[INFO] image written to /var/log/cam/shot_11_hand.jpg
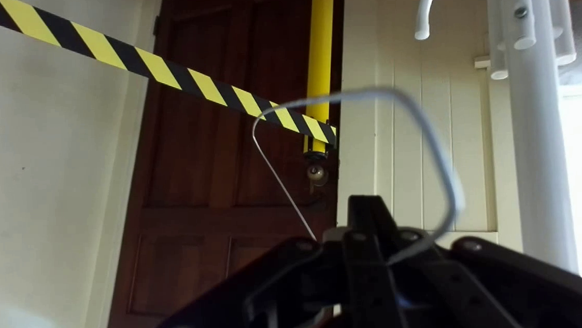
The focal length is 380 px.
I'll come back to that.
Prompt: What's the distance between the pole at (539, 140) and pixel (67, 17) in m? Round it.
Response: Around 1.6 meters.

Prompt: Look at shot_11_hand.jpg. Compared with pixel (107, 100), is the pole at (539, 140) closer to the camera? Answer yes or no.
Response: Yes.

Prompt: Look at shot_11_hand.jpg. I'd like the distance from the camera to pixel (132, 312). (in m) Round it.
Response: Around 1.4 meters.

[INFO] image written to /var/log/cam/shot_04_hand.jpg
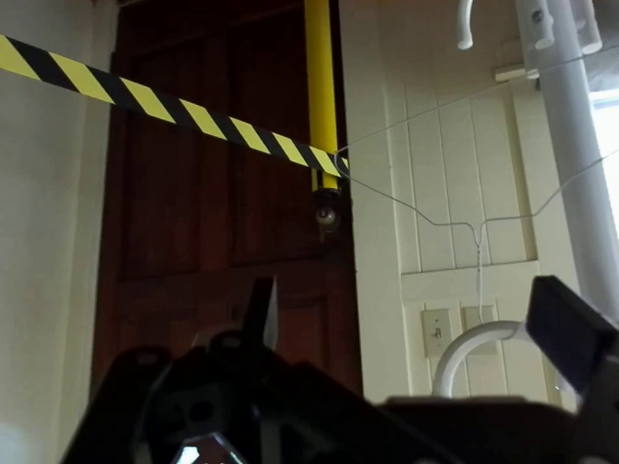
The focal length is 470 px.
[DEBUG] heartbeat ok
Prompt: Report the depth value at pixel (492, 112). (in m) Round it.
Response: Around 1.2 meters.

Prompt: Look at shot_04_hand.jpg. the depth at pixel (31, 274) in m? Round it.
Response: Around 1.4 meters.

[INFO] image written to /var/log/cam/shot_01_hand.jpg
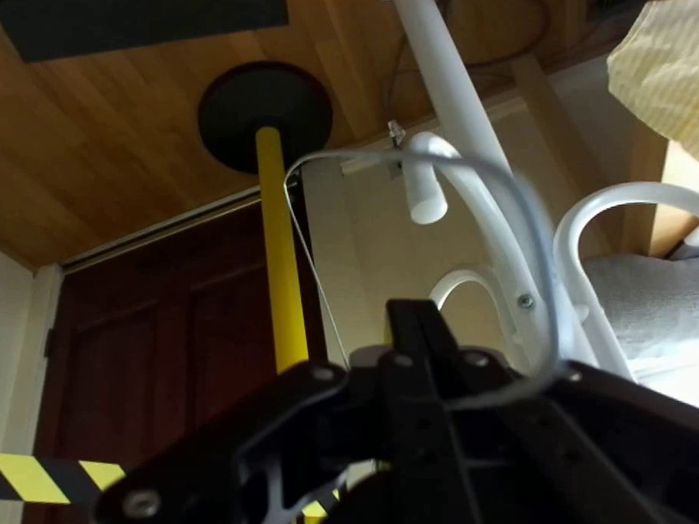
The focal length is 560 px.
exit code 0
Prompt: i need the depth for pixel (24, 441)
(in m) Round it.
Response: Around 1.5 meters.

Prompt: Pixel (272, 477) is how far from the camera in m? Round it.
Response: Around 0.1 meters.

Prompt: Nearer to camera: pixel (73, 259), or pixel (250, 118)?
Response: Pixel (250, 118).

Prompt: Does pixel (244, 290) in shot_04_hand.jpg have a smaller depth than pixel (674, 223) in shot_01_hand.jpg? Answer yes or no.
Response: No.

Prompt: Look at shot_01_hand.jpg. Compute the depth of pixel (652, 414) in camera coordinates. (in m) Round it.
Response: Around 0.1 meters.

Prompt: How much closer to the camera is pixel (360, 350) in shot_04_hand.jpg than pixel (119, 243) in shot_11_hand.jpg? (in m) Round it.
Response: 0.3 meters.

